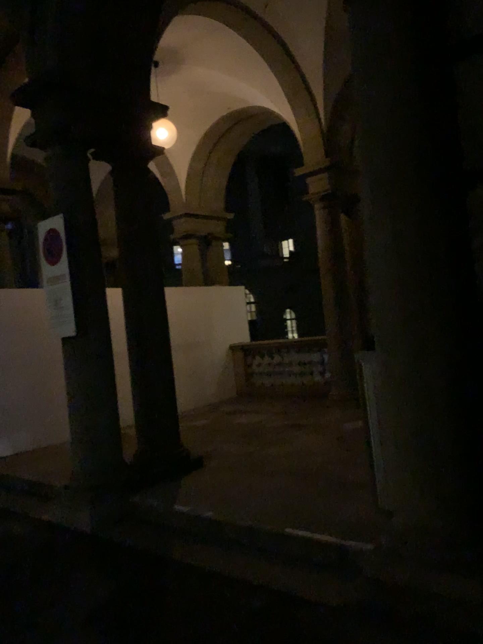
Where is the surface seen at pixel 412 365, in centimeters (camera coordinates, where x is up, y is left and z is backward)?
(-24, -82, -256)

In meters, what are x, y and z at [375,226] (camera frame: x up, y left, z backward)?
(0.43, -0.65, -2.62)

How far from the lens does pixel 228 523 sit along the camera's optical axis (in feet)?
12.3

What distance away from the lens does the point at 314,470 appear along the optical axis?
4.48m

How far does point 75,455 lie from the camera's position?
4488 mm

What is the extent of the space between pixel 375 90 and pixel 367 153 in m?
0.29

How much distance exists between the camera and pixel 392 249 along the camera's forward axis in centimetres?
257

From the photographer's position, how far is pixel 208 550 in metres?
3.55

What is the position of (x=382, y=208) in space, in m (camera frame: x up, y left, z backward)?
(0.51, -0.68, -2.60)

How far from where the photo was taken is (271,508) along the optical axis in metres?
3.77

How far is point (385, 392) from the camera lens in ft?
8.72

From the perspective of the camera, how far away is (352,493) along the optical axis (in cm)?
388

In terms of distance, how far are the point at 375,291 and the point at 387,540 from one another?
122cm

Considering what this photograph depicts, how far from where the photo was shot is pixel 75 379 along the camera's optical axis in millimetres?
4512
